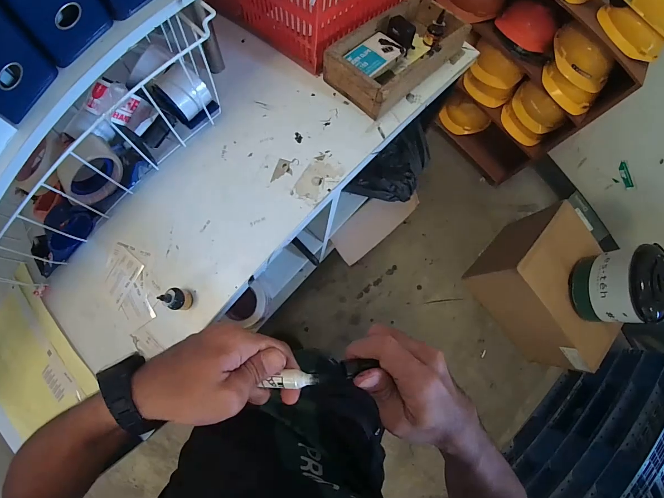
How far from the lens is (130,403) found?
0.18m

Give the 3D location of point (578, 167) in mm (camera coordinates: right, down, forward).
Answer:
(1134, -394, 1255)

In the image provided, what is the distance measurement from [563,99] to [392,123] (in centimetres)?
74.4

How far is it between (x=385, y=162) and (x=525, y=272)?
56.1 centimetres

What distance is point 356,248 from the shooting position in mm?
1002

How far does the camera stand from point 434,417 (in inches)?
8.97

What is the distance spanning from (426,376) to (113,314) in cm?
42.1

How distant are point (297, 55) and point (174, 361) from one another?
1.590 feet

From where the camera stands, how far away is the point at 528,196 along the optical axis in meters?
1.50

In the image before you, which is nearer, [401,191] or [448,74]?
[448,74]

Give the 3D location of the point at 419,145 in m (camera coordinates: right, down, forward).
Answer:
(0.215, -0.257, 0.806)

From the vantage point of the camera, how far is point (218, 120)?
472 millimetres

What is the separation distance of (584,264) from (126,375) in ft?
4.04

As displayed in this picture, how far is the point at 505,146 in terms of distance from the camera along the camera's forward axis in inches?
55.79

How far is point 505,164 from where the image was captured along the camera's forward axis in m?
1.44

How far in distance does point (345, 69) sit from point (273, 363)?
1.270 feet

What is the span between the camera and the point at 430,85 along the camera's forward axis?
0.51 m

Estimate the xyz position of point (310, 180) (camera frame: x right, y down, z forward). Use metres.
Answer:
(-0.030, -0.095, 0.471)

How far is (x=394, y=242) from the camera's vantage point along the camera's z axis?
142.9 centimetres
